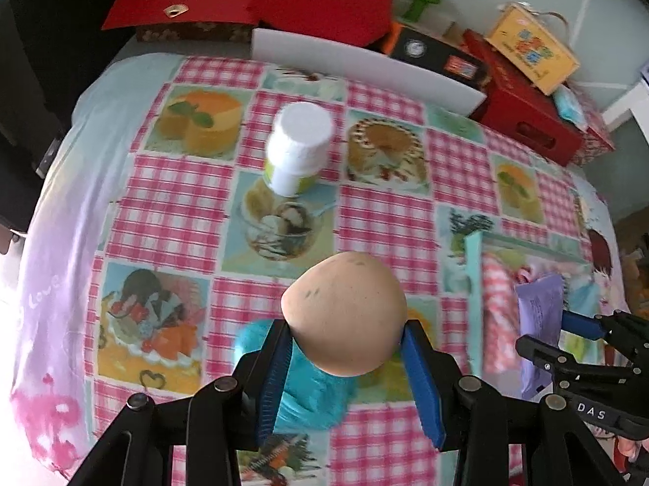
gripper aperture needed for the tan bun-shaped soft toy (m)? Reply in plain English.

Around 0.04 meters across.

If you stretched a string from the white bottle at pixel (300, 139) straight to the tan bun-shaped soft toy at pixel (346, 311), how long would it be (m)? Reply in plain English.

Somewhere around 0.17 meters.

